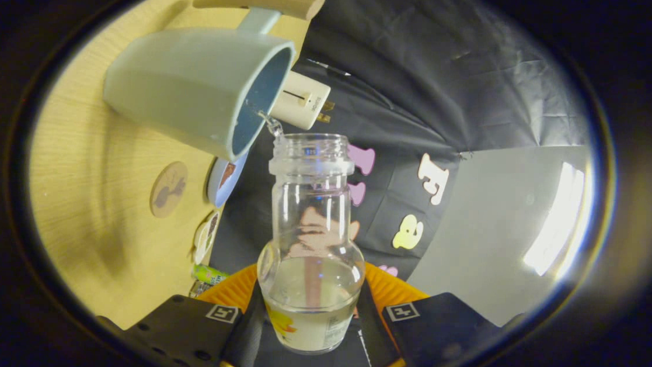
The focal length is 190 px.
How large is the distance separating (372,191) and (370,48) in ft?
2.698

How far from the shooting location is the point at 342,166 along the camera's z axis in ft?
0.291

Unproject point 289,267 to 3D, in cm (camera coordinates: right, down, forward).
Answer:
(-1.8, 4.9, 8.8)

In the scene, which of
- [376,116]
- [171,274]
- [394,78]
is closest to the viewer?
[171,274]

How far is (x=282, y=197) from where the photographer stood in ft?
0.296

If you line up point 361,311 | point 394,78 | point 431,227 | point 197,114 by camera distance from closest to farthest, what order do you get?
point 197,114 < point 361,311 < point 394,78 < point 431,227

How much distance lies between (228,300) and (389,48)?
0.954 meters

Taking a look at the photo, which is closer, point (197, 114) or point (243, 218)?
point (197, 114)

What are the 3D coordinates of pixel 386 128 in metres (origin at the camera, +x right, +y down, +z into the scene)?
(0.351, -0.357, 1.019)

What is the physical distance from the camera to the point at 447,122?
0.979 meters

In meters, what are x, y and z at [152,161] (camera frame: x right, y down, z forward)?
(-0.175, -0.026, 0.133)

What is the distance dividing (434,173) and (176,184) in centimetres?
134.8

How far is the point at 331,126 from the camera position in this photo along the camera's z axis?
92.6cm

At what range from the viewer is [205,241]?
1.388 ft

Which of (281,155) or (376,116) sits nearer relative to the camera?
(281,155)

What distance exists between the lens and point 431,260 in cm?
123.3

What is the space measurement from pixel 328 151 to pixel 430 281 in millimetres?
1766

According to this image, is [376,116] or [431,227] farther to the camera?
[431,227]

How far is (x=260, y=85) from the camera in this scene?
0.388 feet

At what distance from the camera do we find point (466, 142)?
3.606 ft

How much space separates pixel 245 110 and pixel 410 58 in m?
0.873

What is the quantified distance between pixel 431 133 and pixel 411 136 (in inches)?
8.14

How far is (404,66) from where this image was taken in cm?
67.4
